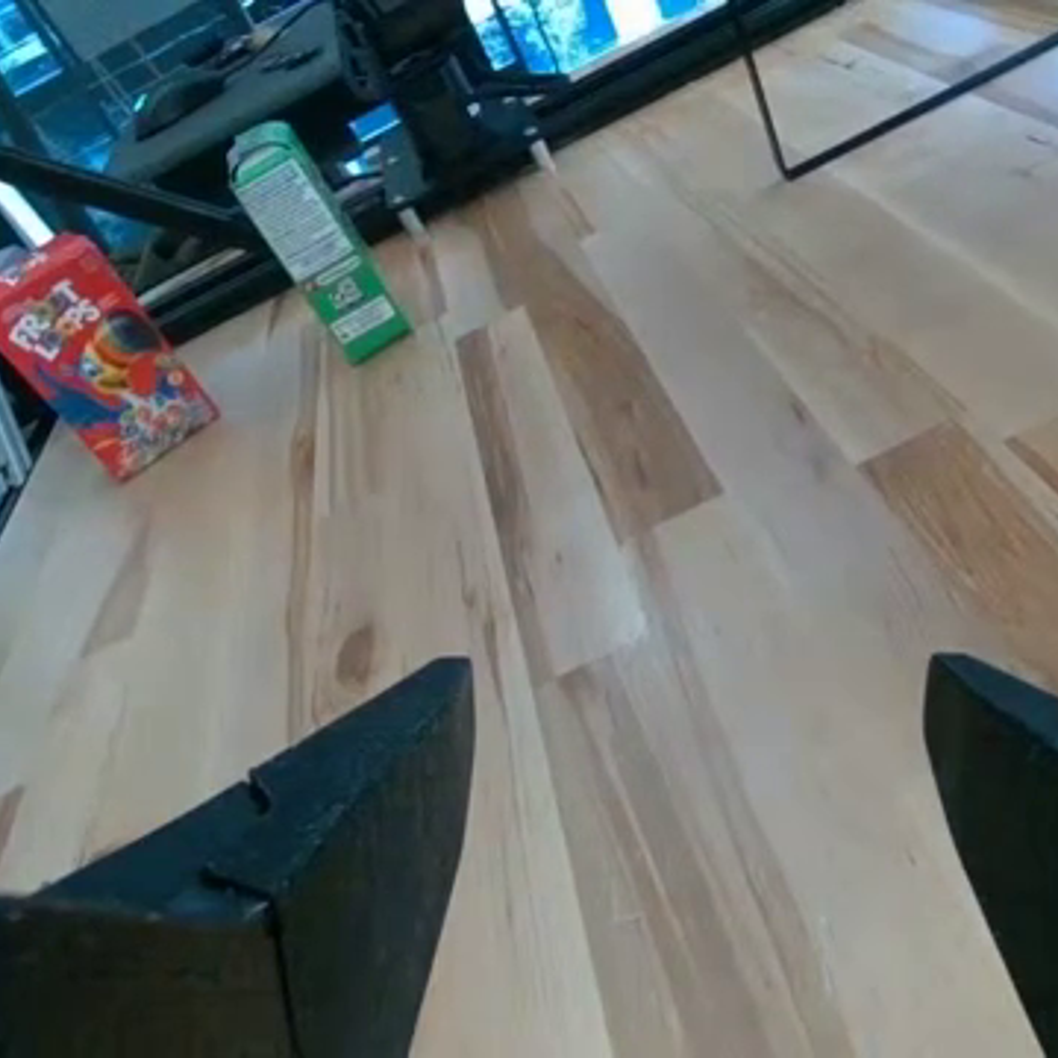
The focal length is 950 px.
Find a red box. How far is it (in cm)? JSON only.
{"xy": [63, 321], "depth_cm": 52.8}
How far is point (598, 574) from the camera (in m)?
0.348
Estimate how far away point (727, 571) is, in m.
0.323
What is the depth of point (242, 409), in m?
0.591
